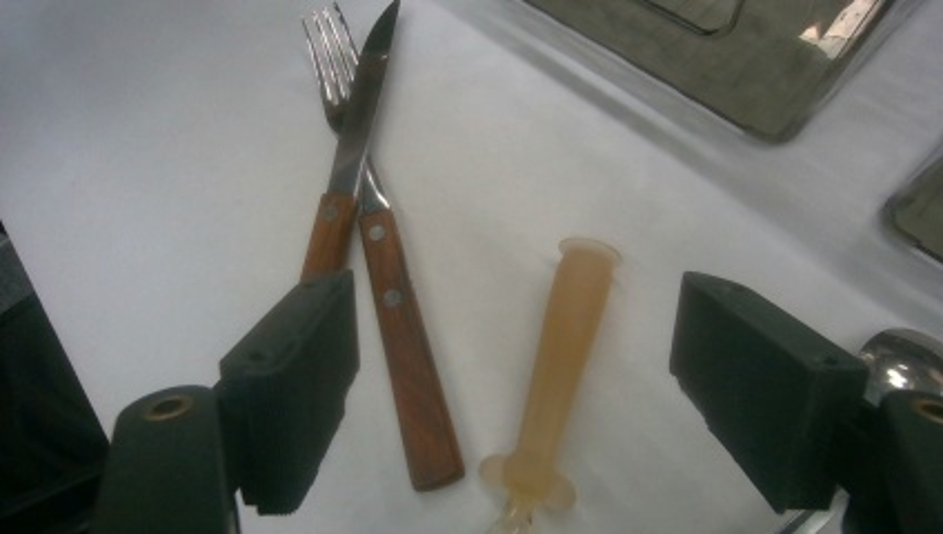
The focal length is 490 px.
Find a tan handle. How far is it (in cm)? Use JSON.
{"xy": [430, 443], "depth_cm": 14.5}
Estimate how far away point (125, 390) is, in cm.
17.9
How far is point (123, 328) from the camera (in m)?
0.189
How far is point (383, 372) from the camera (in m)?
0.166
